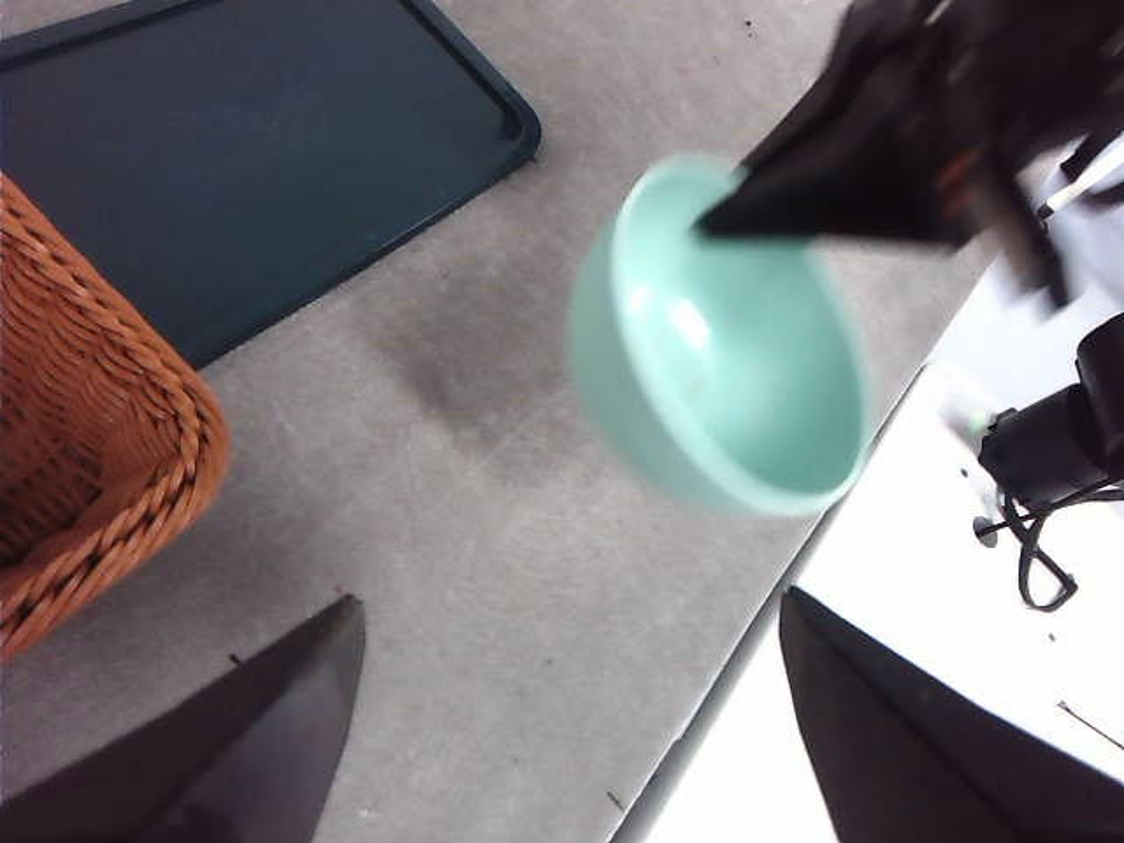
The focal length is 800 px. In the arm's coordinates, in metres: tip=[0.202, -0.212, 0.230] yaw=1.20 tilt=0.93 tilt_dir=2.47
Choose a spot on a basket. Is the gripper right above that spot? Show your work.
Basket: at (115, 439)
Spot straight below the gripper: (372, 769)
Error right in the image ≈ -0.103 m
Error up in the image ≈ 0.095 m
Image right, in the arm's axes = (cos(yaw), sin(yaw)) = (cos(1.20), sin(1.20)) = (0.362, 0.932)
Image up, in the arm's axes = (-sin(yaw), cos(yaw)) = (-0.932, 0.362)
Move = error right × image right + error up × image up = -0.103 × (0.362, 0.932) + 0.095 × (-0.932, 0.362) = (-0.126, -0.062) m
Target = tip + move = (0.202, -0.212) + (-0.126, -0.062) = (0.076, -0.274) m
Distance to move = √((-0.126)² + (-0.062)²) = 0.140 m
Lined up (within 0.02 m)? 0.140 ≥ 0.02, so no
